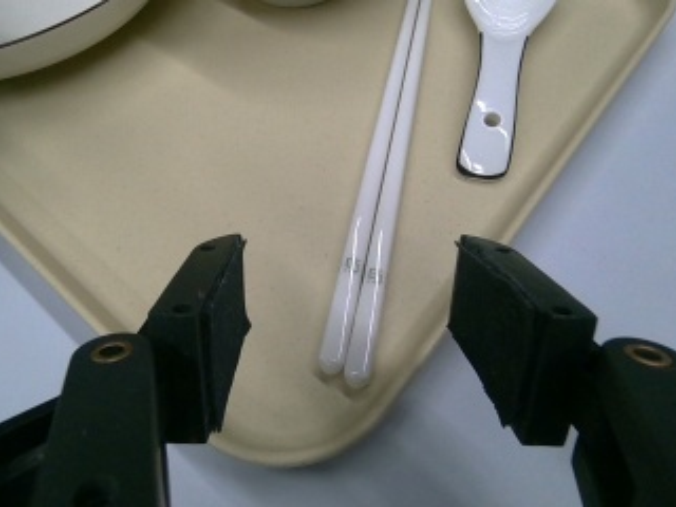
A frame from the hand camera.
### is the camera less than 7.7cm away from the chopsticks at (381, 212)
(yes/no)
No.

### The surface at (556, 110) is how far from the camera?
Approximately 20.3cm.

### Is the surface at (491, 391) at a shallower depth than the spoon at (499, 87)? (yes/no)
Yes.

